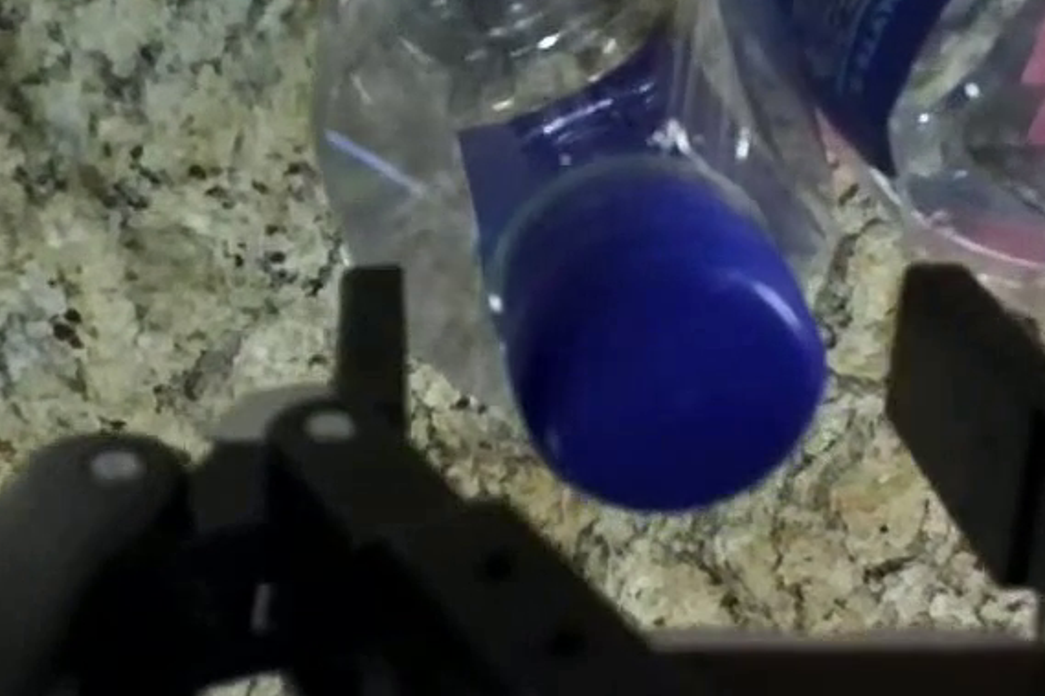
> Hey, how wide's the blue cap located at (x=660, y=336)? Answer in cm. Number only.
2.9
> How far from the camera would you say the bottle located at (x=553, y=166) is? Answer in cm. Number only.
15.5
